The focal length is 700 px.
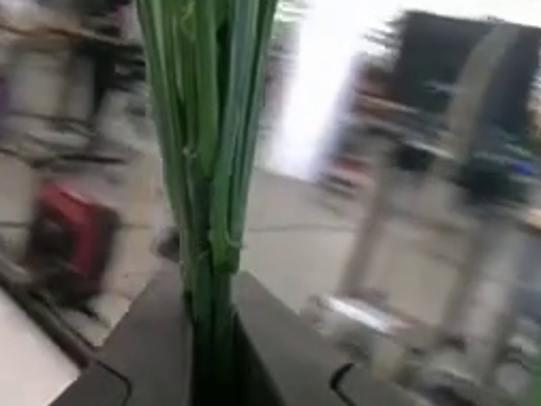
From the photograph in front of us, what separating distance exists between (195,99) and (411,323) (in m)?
3.198

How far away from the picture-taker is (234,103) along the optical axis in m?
0.090

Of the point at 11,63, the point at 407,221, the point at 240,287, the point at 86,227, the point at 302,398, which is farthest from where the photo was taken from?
the point at 11,63

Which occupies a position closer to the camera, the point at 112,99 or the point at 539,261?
the point at 539,261

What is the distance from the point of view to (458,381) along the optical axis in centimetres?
298.2

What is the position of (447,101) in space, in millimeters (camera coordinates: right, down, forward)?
(701, -416, 2996)

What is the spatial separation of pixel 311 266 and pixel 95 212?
1314 mm

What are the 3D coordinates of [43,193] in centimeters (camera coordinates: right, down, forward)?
(-96.2, -4.0, 282.4)

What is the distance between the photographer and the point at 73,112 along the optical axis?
4531 millimetres

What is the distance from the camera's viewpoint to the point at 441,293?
10.484ft

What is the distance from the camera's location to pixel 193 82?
0.088 metres

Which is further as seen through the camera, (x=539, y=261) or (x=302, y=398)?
(x=539, y=261)

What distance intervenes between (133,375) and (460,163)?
117.71 inches

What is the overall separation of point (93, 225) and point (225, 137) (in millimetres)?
2687

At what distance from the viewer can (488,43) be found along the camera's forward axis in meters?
2.868

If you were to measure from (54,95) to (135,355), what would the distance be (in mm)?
4748

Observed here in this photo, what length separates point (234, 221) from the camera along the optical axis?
3.73 inches

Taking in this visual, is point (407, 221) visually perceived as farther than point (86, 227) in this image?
Yes

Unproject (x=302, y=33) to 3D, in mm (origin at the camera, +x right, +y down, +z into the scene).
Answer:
(175, -1032, 4287)

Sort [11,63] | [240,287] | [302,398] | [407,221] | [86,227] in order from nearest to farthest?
[302,398], [240,287], [86,227], [407,221], [11,63]

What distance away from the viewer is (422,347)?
3.124 m

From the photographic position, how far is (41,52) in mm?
4483

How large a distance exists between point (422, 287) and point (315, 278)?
0.546 m
